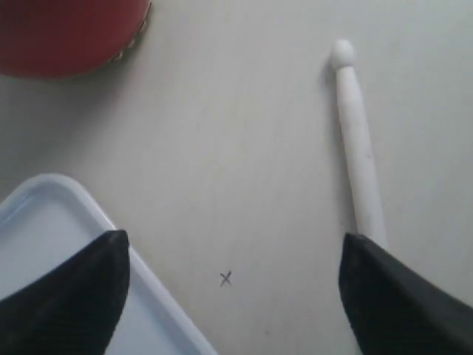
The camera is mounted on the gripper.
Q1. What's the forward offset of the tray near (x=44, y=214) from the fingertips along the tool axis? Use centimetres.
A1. around 11.2 cm

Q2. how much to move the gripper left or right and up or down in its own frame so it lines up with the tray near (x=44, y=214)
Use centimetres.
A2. 12.6 cm to the left; 4.6 cm down

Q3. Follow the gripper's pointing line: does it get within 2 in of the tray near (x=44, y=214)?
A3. no

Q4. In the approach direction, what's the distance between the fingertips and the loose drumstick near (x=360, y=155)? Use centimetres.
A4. around 9.9 cm

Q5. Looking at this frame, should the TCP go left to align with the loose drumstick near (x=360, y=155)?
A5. no

